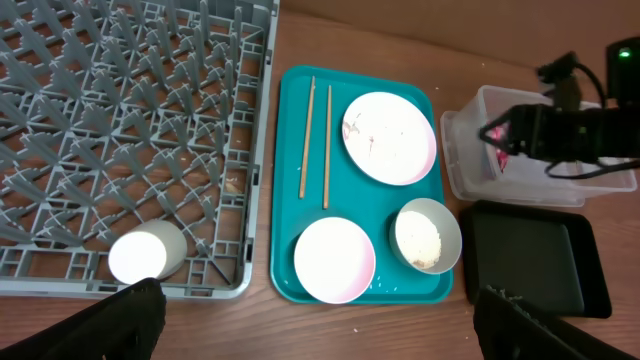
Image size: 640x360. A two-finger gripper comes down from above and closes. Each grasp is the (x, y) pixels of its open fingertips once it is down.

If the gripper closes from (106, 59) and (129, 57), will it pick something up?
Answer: Yes

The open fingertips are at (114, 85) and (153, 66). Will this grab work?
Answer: No

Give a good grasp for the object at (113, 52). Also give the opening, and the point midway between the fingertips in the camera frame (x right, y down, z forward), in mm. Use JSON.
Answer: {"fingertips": [[106, 63], [132, 56]], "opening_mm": 36, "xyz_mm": [-303, -182, 484]}

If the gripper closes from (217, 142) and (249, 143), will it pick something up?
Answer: No

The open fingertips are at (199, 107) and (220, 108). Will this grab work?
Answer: No

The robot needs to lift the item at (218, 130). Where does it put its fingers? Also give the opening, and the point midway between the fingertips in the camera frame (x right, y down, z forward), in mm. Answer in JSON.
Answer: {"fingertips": [[208, 136], [230, 136]], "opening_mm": 30, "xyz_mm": [-151, -65, 481]}

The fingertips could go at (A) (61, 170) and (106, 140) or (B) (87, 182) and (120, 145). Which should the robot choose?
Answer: A

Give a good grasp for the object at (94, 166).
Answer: [[75, 166], [98, 146]]

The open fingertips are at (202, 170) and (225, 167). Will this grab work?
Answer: Yes

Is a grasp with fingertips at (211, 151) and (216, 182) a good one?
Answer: Yes

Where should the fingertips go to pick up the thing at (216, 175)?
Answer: [[201, 170], [226, 168]]

